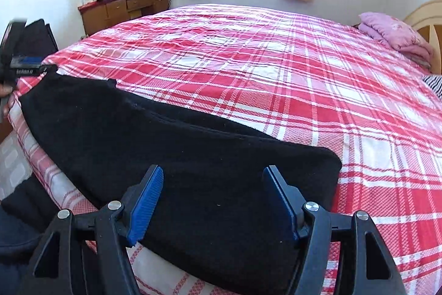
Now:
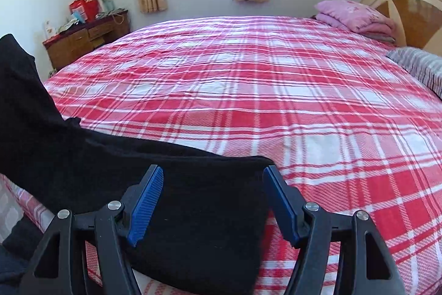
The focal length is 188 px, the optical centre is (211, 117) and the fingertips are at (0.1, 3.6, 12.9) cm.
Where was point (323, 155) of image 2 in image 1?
[377, 159]
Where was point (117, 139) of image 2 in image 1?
[159, 105]
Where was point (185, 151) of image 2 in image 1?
[241, 129]
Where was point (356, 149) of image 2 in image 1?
[403, 160]
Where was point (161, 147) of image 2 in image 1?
[212, 122]
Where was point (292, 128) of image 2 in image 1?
[349, 127]
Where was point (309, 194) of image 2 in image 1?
[365, 195]
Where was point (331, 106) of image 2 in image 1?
[380, 114]
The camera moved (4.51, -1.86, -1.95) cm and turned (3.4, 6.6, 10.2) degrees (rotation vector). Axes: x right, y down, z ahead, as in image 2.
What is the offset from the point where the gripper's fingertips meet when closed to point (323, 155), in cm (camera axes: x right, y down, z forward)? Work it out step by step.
Same point in image 1: (377, 159)
Lens distortion: too large to triangulate
Depth by eye ≈ 17.6 cm
Right of the camera ≈ 12.2 cm
Down from the camera ≈ 4.1 cm
Offset = (right, down, depth) - fingertips = (12.2, 4.1, 17.6) - (0.1, 3.6, 12.9) = (12.1, 0.5, 4.7) cm
Between the fingers? no
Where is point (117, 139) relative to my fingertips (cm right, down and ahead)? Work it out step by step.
Same point in image 1: (159, 105)
Lens distortion: too large to triangulate
Depth by eye ≈ 24.6 cm
Right of the camera ≈ -13.7 cm
Down from the camera ≈ 3.1 cm
Offset = (right, down, depth) - fingertips = (-13.7, 3.1, 24.6) - (0.1, 3.6, 12.9) = (-13.8, -0.5, 11.7) cm
Between the fingers? no
